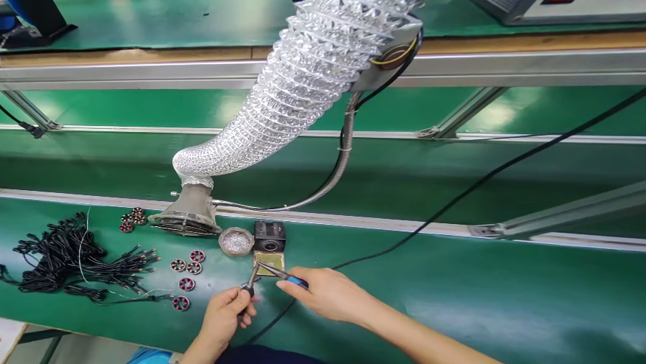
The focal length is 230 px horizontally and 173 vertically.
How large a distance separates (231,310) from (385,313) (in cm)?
19.7

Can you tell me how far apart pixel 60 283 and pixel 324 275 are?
24.22 inches

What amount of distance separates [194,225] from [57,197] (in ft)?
1.91

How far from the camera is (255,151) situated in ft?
1.02

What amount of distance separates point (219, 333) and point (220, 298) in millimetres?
63

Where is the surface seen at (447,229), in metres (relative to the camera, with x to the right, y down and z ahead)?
(0.290, 0.166, 0.814)

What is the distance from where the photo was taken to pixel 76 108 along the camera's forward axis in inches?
28.68

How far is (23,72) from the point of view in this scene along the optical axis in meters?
0.19

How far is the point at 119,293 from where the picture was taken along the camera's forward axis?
1.314 feet

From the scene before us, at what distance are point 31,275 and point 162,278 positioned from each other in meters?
0.35

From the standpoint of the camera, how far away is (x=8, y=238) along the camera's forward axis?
0.36m

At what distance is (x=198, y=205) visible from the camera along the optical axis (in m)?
0.50

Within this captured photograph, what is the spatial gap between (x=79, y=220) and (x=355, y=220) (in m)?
0.77

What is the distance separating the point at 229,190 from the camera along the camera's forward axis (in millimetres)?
1058

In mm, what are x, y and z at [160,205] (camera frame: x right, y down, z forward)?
(-456, 92, 583)

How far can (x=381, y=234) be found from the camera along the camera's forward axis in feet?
2.46

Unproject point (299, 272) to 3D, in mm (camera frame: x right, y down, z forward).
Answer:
(-34, 184, 379)

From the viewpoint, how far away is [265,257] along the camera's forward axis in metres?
0.56
